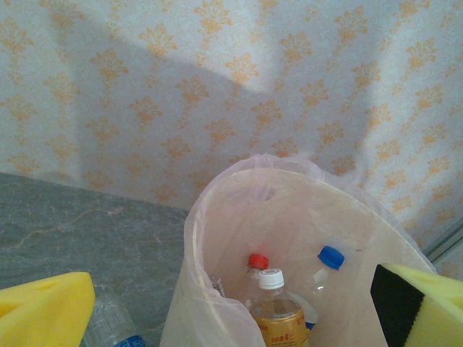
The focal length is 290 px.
Of the two upright gridlines in a rule-of-thirds overlay, which one, right or left, is more distant from the blue cap seen at <330, 256>?
A) right B) left
Answer:
B
Is it untrue that the red cap seen at <259, 262> is not left of the blue cap seen at <330, 256>?
A) no B) yes
Answer:
B
